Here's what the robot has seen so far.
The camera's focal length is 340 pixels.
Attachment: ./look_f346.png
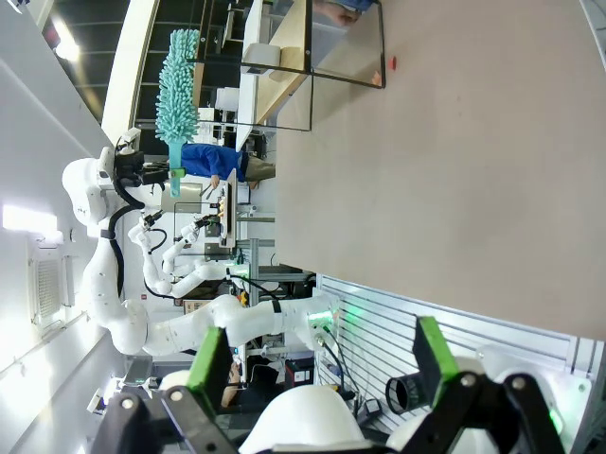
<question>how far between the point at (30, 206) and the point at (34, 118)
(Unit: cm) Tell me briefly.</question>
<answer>Straight line: 73 centimetres.</answer>
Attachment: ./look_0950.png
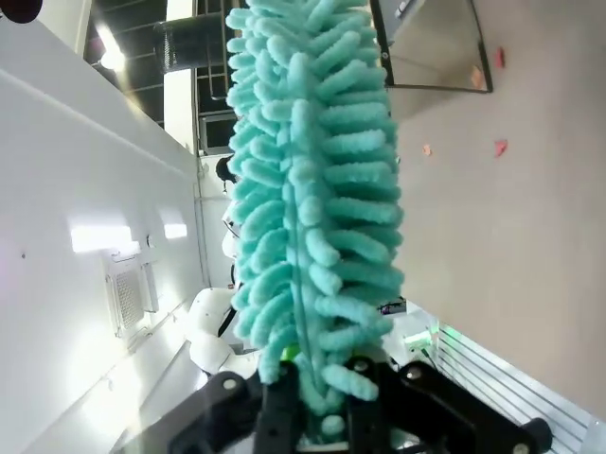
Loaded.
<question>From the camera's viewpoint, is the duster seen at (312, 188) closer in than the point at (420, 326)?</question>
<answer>yes</answer>
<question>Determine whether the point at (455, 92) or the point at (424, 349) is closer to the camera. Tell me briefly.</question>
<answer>The point at (455, 92) is in front.</answer>
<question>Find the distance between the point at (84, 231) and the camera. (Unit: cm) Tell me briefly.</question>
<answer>I'd estimate 225 centimetres.</answer>
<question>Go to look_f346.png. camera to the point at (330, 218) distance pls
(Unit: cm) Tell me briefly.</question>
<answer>It's roughly 83 centimetres from the lens.</answer>
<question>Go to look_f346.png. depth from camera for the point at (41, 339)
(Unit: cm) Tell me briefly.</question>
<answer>Close to 222 centimetres.</answer>
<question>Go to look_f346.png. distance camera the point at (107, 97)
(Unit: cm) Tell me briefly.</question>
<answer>The point at (107, 97) sits about 484 centimetres away.</answer>
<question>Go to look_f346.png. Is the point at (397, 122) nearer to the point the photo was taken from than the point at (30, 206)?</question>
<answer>yes</answer>
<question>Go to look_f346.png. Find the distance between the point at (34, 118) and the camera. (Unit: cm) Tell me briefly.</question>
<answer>I'd say 206 centimetres.</answer>
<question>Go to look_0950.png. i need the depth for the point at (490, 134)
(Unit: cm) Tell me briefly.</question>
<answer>I'd say 41 centimetres.</answer>
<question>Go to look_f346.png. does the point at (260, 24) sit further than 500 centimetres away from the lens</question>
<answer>no</answer>
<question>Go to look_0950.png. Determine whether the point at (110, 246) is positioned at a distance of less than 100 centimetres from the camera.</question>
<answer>no</answer>
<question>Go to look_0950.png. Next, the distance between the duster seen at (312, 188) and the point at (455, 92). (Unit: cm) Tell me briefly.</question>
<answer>That's roughly 48 centimetres.</answer>
